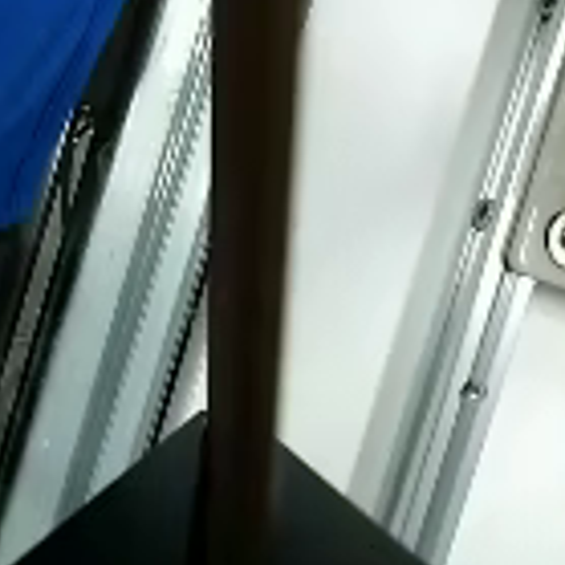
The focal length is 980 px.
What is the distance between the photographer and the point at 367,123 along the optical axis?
0.975 feet

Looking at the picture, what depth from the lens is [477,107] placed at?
0.310m

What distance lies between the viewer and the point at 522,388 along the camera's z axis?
0.330m

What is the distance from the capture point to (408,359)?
1.020 ft

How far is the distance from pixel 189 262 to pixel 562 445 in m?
0.146

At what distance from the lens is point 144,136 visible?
0.913 ft

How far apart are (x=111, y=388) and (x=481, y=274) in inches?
4.58

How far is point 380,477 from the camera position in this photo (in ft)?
1.027

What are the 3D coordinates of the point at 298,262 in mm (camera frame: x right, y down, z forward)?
(5, -6, 295)

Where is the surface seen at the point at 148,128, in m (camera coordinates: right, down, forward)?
(-0.038, -0.044, 0.278)

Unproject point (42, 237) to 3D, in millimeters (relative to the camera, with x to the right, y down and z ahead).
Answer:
(-67, -13, 271)

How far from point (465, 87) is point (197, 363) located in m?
0.119

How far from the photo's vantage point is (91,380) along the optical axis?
0.280 m

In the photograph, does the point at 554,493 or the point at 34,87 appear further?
the point at 554,493

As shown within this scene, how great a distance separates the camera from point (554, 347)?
332 millimetres

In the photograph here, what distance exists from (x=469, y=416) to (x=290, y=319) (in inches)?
2.55

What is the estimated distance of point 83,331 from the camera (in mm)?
278

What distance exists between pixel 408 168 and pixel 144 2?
0.094 m

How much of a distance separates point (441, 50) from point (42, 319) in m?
0.144
